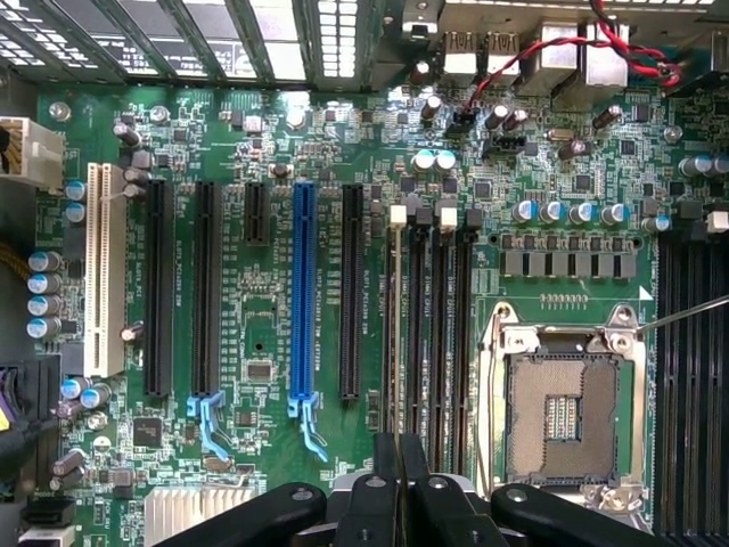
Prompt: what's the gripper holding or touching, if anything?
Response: it doesn't look like it's clearly holding anything.

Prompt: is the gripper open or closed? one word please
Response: closed

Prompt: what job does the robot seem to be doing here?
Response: it seems to be working on a computer motherboard, maybe installing or removing parts.

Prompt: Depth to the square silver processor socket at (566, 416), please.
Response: Somewhere near 20.2 cm.

